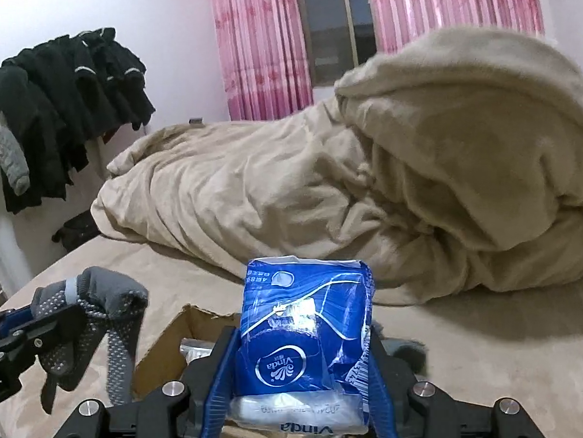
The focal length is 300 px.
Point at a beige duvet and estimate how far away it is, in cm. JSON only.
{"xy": [461, 160], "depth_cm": 24.8}
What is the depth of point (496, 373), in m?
0.255
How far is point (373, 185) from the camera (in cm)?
39.3
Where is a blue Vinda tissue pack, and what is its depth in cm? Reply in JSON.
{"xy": [306, 320], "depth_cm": 11.4}
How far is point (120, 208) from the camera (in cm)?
65.4
